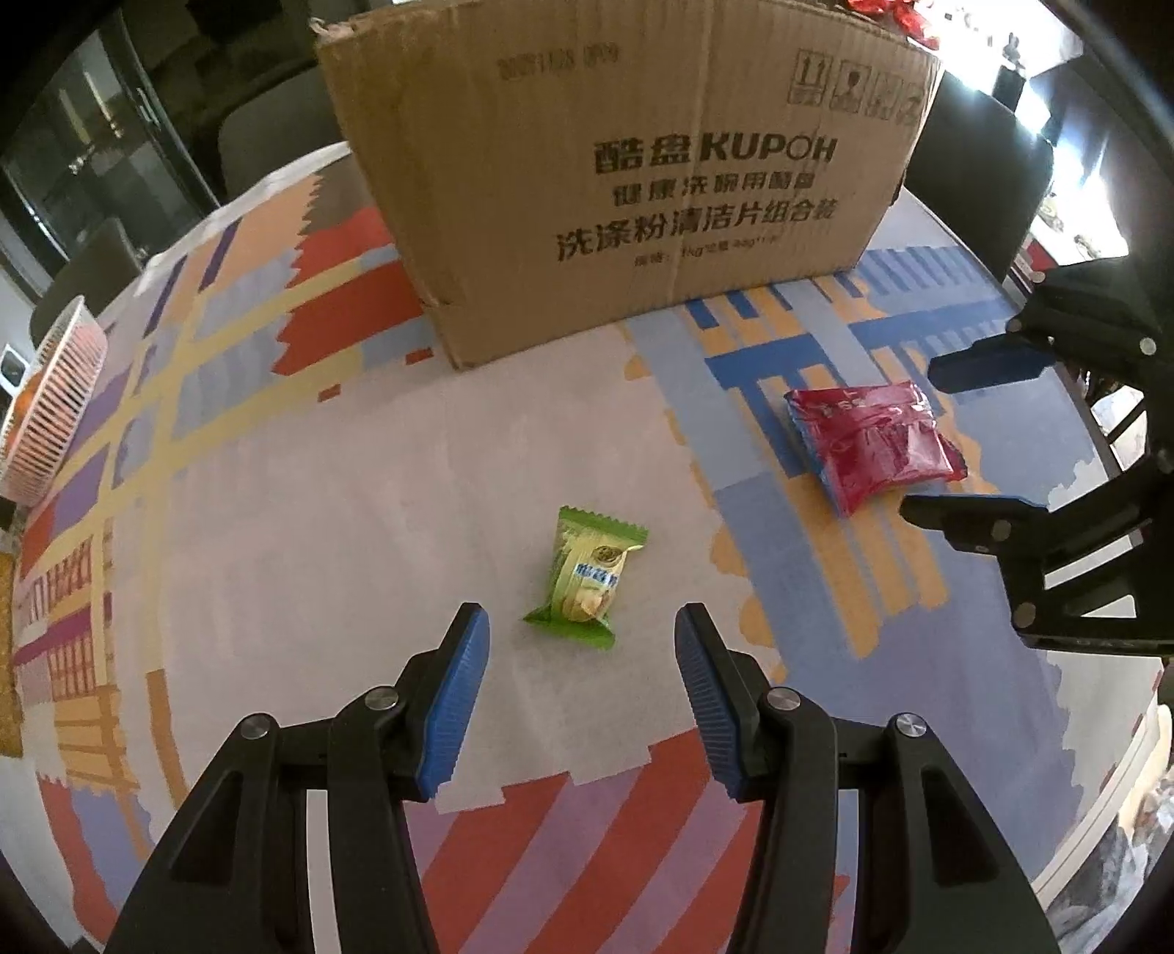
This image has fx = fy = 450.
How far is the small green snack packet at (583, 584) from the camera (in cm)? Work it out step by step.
Real size ~ 4.2 cm
Endpoints: (567, 635), (605, 516)
Size in pixels = sqrt((605 - 567)**2 + (635 - 516)**2) = 125 px
Distance from the camera = focal length * real size / size in pixels = 450 * 4.2 / 125 = 15.1 cm
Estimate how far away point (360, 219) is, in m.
0.254
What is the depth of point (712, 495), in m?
0.161
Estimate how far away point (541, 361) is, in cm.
18.7
